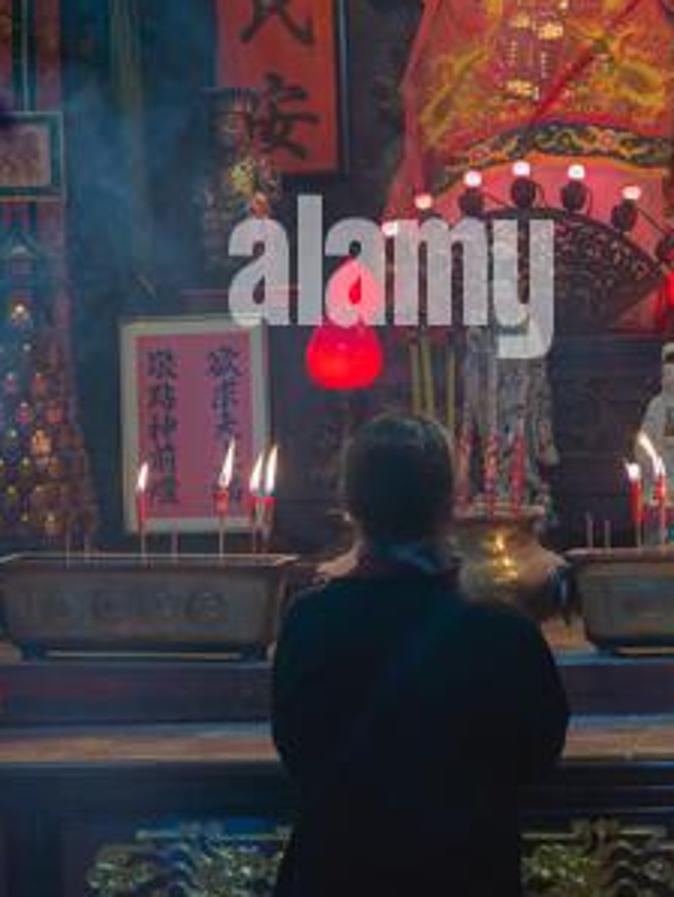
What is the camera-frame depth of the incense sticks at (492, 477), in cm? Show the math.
Edge pixels: (491, 431), (491, 514)
Real size across the line of sight: about 21.0 cm
Size in the image = 514 - 431 = 83 px
Focal length: about 2150 px
Depth = focal length * real size / size in the image = 2150 * 21.0 / 83 = 544.0 cm
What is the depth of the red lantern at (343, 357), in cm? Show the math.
Edge pixels: (305, 357), (383, 357)
Real size across the line of sight: about 25.3 cm
Size in the image = 383 - 305 = 78 px
Depth = focal length * real size / size in the image = 2150 * 25.3 / 78 = 697.4 cm
